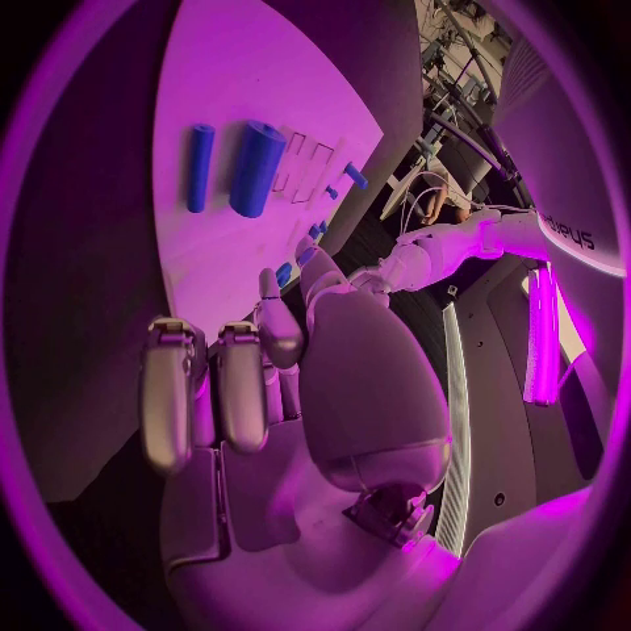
Q: distance between the point at (283, 163) and the point at (262, 141)?
[1] 2.5 cm [2] 11.9 cm [3] 5.5 cm
Answer: 3
How far is the point at (191, 283) away from the point at (216, 138)?
[1] 23.5 cm [2] 12.1 cm [3] 6.3 cm [4] 3.2 cm
Answer: 2
From this vantage point, how far off is the point at (310, 168)?
[1] 32.5 cm [2] 17.3 cm [3] 61.0 cm [4] 9.2 cm
Answer: 2
depth of the point at (216, 138)
[1] 15.1 cm [2] 26.3 cm [3] 8.7 cm
Answer: 3
Estimate the camera's range to the point at (272, 193).
[1] 29.7 cm [2] 18.0 cm
Answer: 2
Let me know the depth of the point at (283, 163).
[1] 14.1 cm [2] 27.9 cm
Answer: 1
Is the camera closer to the point at (191, 283) than to the point at (262, 141)?
[1] Yes [2] No
Answer: 2
At what distance from the camera does the point at (195, 295) appear?
[1] 18.2 cm [2] 11.3 cm
Answer: 1
